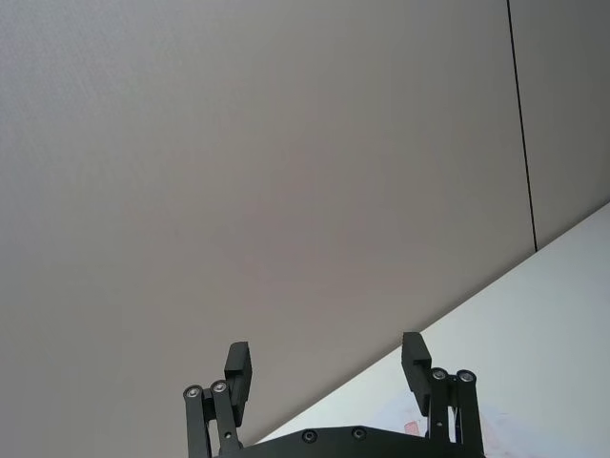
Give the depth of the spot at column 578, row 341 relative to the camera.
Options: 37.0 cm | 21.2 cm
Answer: 37.0 cm
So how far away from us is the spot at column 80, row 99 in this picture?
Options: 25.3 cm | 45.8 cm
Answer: 25.3 cm
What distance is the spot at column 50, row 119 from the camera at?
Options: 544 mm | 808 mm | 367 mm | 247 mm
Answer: 247 mm
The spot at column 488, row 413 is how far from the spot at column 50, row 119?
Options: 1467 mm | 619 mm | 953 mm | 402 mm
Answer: 402 mm
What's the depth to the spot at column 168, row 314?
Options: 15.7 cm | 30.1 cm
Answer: 30.1 cm
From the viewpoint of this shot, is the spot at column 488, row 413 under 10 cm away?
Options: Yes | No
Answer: No
